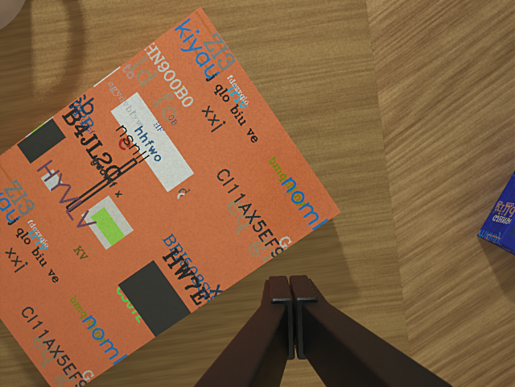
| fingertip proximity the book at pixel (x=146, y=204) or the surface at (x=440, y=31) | The book at pixel (x=146, y=204). |
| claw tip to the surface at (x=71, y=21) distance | 230 mm. |
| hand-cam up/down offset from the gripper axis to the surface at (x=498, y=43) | 128 mm up. |
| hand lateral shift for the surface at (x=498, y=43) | 141 mm to the right. |
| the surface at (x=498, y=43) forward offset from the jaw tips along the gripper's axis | 108 mm. |
